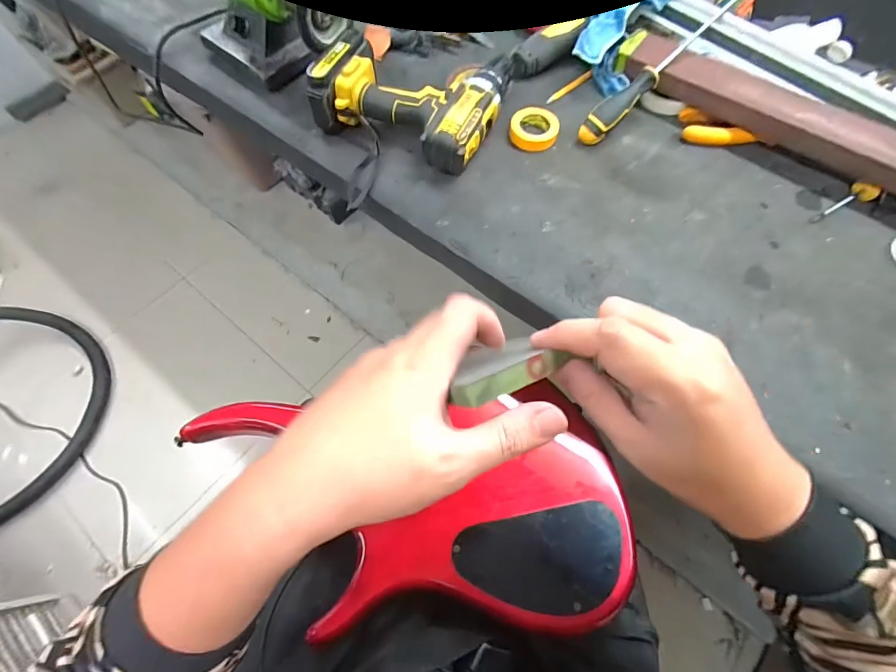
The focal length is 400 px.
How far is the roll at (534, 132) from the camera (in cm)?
49.9
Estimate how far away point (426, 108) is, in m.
0.457
